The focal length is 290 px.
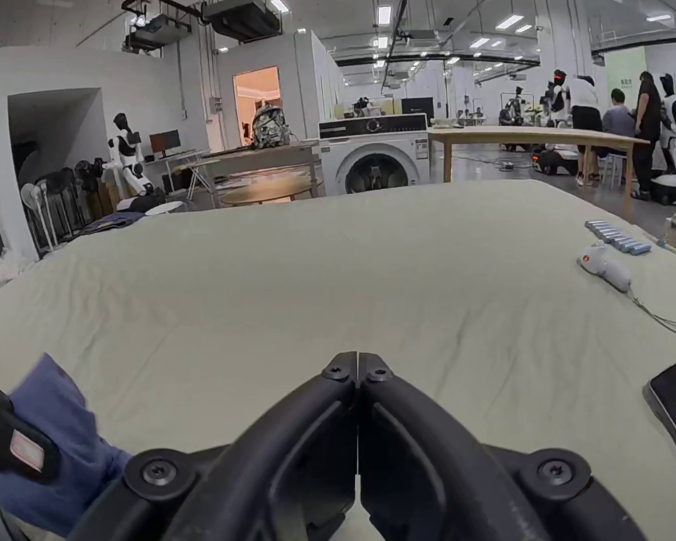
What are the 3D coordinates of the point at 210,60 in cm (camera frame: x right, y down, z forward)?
(-303.0, -463.1, 491.1)

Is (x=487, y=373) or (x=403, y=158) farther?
(x=403, y=158)

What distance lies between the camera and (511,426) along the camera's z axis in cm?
22.1

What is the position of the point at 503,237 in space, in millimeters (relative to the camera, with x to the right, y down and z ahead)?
(366, -65, 559)

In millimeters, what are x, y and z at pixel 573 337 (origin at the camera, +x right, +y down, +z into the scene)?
(300, 99, 283)

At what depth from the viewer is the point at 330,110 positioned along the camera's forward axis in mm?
6673

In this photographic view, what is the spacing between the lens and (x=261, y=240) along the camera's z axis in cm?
72.5

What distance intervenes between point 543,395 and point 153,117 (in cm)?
668.6

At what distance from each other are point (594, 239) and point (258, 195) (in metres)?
1.79

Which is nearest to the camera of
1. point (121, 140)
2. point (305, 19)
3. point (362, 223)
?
point (362, 223)

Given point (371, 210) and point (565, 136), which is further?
point (565, 136)

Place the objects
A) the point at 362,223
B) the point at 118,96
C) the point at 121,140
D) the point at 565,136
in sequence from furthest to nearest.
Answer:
the point at 118,96 → the point at 121,140 → the point at 565,136 → the point at 362,223

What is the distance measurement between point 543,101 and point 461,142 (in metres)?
4.16

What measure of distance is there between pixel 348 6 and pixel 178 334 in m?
9.55

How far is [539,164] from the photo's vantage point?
3246mm

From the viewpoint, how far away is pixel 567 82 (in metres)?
2.45

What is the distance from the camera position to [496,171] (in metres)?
3.75

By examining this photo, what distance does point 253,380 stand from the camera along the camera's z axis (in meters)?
0.33

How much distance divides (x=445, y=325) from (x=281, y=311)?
9.69 inches

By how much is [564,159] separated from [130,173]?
239.93 inches

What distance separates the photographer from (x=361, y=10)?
600.0cm

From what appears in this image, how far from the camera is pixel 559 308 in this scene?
334 mm

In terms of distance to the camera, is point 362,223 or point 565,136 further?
point 565,136
